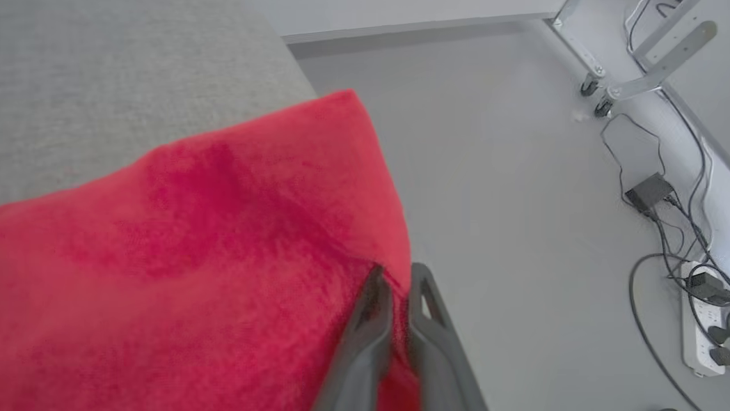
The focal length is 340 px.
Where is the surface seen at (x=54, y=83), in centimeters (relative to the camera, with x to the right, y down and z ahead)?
(-17.6, -6.9, 20.3)

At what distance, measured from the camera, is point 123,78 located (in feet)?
0.711

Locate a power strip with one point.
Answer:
[706, 318]

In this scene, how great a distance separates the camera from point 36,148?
17.8 cm

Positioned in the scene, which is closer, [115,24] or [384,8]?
[115,24]

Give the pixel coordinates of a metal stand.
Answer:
[673, 61]

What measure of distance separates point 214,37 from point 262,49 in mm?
34

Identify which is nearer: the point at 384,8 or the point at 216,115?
the point at 216,115

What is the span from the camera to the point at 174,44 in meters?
0.246

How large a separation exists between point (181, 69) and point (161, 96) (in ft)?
0.094

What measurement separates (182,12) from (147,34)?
40 millimetres

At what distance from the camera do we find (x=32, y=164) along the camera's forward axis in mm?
173

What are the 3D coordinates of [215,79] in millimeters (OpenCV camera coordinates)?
(-98, -83, 236)

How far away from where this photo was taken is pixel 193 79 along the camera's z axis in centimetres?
23.1

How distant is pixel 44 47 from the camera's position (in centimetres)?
21.8

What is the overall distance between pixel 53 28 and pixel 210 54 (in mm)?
97

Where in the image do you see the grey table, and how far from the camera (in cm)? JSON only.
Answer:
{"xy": [84, 70], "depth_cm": 21.4}

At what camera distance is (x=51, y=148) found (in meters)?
0.180

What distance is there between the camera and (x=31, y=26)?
227 mm

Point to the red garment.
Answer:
(154, 271)
